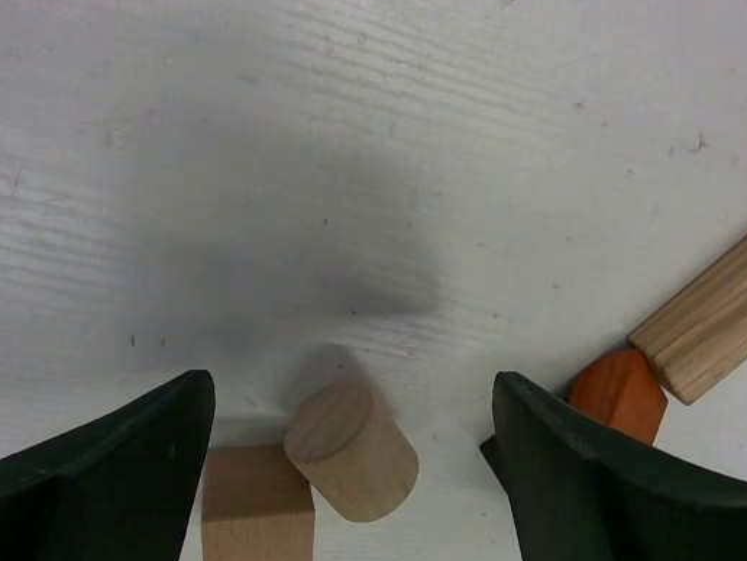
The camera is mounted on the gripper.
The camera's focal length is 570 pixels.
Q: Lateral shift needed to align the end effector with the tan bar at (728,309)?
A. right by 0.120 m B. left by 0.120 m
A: A
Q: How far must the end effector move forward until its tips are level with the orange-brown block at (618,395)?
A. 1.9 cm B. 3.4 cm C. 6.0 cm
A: A
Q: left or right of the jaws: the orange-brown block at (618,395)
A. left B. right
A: B
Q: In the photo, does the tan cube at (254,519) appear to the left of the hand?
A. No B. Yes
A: B
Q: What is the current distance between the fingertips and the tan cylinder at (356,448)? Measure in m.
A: 0.011 m
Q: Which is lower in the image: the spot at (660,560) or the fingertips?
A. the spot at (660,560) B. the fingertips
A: A
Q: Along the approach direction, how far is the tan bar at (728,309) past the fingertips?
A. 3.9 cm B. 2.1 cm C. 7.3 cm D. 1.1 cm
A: A
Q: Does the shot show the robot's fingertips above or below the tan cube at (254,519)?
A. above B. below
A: A
